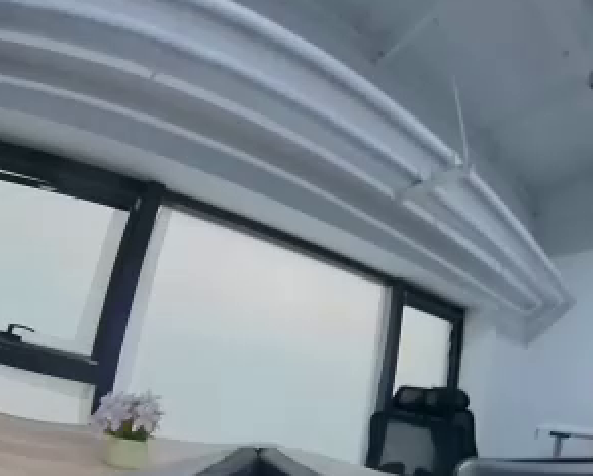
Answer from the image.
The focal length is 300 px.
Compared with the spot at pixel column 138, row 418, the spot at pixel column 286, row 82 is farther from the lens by 50.7 centimetres.
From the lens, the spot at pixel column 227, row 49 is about 100.2 centimetres away.
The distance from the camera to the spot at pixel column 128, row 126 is 112.4 centimetres.
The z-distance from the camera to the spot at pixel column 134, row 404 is 63.2 centimetres.
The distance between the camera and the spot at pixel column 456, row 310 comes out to 246.7 centimetres.
